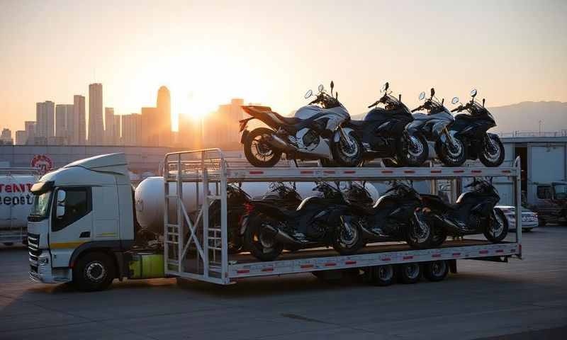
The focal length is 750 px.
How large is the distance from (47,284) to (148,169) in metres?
39.1

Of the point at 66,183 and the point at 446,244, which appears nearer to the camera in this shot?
the point at 66,183

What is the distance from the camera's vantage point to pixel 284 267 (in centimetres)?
1541

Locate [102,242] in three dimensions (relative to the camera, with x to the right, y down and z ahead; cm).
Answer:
(-396, 159, 1636)

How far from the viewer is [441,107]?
63.8 feet

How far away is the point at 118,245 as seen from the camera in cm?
1656

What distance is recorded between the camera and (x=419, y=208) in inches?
723

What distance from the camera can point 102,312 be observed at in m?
13.7

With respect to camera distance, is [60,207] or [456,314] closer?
[456,314]

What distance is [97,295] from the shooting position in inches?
624

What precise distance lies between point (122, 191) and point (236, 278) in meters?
3.66

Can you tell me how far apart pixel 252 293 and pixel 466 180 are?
1865cm

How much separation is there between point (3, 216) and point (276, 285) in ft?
49.3

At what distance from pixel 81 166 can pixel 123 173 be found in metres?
0.94

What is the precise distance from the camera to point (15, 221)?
2870 cm

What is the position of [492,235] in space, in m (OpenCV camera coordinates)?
(5.45, 1.71, 19.56)

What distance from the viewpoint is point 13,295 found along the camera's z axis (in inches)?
642

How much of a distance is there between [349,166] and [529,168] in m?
28.7

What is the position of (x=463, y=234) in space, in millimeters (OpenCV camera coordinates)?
(4603, 1661, 19188)

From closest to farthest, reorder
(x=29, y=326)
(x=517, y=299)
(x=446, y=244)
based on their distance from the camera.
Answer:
(x=29, y=326), (x=517, y=299), (x=446, y=244)

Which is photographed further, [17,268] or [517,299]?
[17,268]

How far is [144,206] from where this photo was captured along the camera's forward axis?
18.5m

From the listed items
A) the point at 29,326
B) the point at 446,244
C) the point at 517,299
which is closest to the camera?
the point at 29,326
